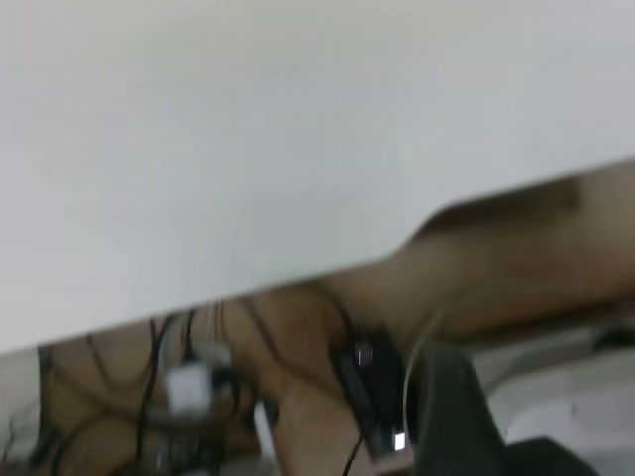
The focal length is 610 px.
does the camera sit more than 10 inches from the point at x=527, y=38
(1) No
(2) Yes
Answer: (2) Yes
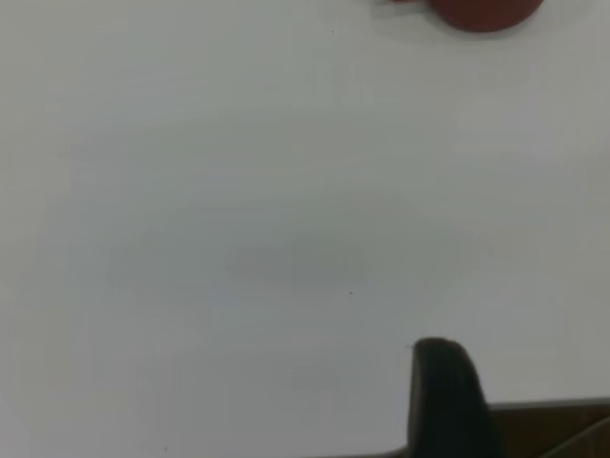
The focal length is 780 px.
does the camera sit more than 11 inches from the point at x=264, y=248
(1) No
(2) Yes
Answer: (2) Yes
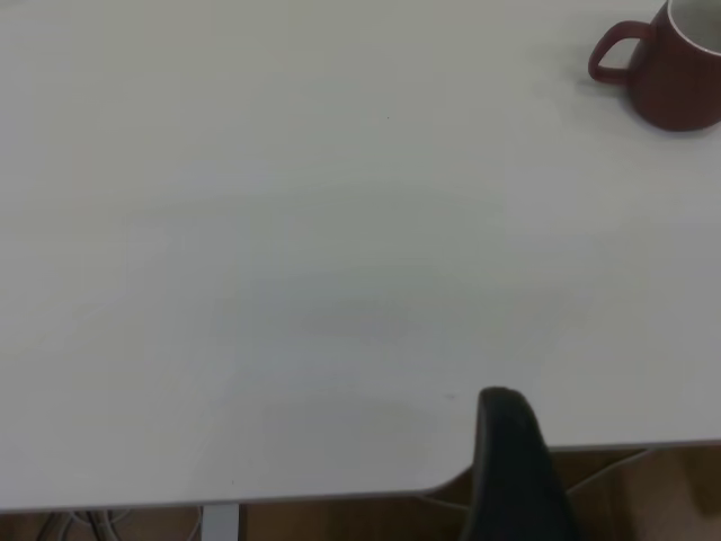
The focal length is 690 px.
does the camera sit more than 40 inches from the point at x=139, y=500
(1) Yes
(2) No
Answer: (2) No
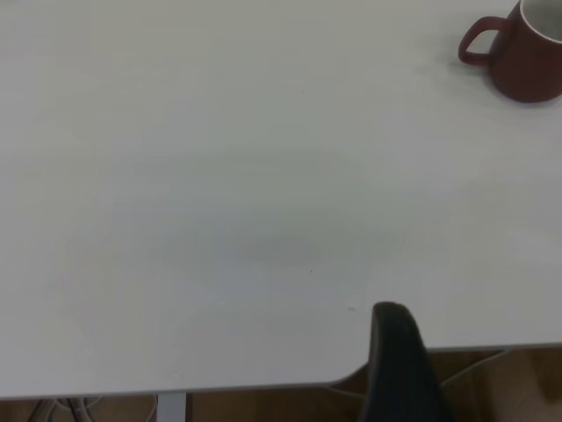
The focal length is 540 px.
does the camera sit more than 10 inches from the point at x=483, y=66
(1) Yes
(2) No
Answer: (1) Yes
